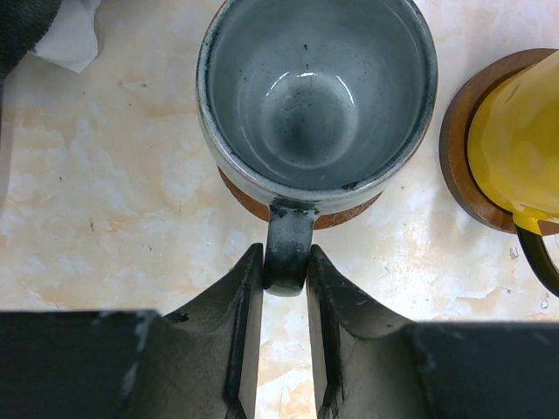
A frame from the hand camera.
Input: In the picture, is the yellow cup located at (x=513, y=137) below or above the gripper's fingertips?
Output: Above.
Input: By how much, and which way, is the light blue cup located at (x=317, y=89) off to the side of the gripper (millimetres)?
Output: Right 13 mm.
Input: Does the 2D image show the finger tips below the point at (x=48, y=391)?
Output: No.
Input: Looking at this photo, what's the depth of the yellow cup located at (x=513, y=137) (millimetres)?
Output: About 154 mm.
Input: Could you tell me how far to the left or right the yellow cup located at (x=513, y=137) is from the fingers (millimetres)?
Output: Right 103 mm.
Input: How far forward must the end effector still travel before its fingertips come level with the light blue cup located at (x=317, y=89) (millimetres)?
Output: About 50 mm.
